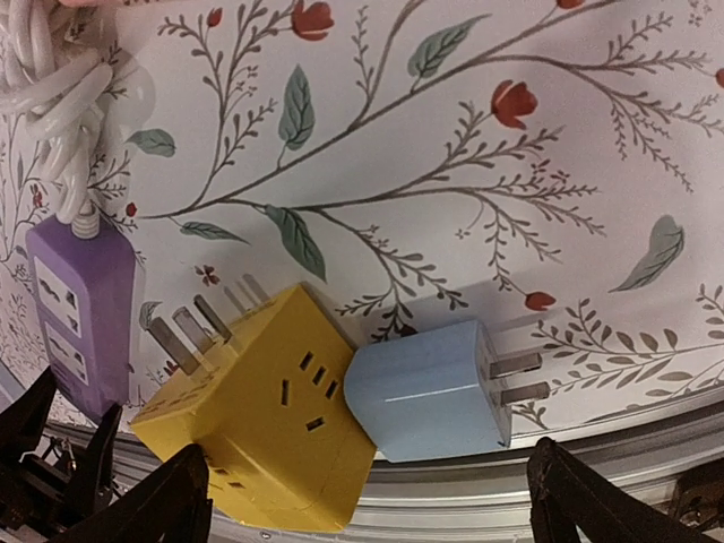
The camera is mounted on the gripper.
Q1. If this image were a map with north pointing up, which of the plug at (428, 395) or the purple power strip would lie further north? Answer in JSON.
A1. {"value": "the purple power strip"}

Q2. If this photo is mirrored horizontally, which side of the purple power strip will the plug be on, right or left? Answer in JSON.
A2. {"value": "left"}

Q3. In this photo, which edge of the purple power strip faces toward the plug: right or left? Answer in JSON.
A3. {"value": "right"}

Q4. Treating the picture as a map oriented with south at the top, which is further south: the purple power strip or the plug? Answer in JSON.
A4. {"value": "the purple power strip"}

